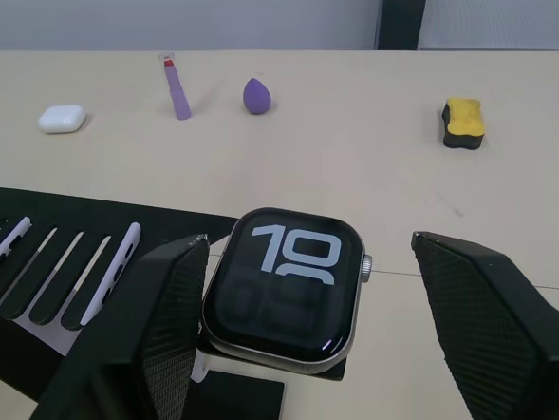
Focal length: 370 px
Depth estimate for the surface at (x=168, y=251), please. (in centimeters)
8.2 cm
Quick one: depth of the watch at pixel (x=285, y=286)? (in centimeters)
9.3 cm
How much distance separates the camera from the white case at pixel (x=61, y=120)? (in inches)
18.8 in
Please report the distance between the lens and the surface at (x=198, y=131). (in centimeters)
46.5 cm
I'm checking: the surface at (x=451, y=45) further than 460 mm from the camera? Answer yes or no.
yes
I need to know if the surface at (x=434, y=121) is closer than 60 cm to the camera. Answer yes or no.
yes
